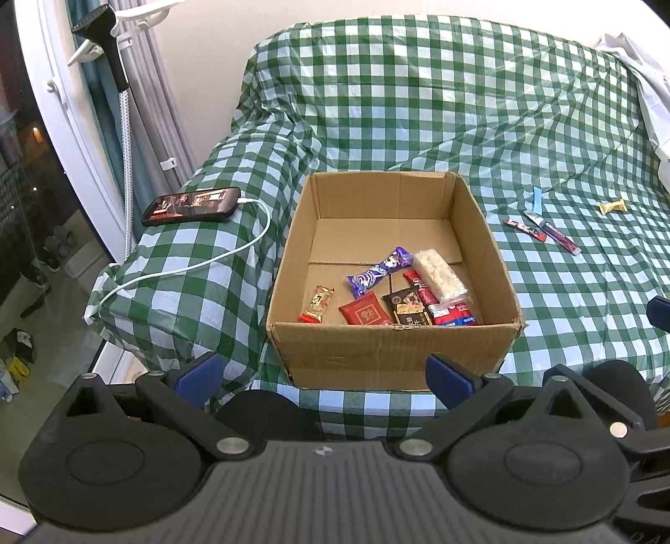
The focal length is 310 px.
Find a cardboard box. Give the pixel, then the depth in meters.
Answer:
[377,355], 0.326 meters

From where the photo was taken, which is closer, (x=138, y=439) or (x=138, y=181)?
(x=138, y=439)

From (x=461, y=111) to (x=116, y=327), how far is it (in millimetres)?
834

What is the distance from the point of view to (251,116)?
0.779 metres

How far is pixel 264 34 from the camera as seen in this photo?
2.304ft

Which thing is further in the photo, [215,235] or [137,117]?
[137,117]

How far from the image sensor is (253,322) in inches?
16.75

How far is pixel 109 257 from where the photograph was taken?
38.68 inches

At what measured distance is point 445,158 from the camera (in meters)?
0.657

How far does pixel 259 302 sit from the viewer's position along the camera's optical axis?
0.452m

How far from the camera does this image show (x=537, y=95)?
565 mm

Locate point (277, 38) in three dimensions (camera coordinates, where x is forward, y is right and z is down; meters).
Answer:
(0.624, -0.128, -0.628)

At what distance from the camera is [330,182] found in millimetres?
543

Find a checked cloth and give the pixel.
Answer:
[440,109]

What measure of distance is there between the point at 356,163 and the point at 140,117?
0.612 meters

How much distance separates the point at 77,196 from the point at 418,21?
115.8 cm

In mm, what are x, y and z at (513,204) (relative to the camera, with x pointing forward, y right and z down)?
(606, 428, -172)

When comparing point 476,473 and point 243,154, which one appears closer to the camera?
point 476,473

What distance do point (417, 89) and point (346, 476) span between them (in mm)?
811
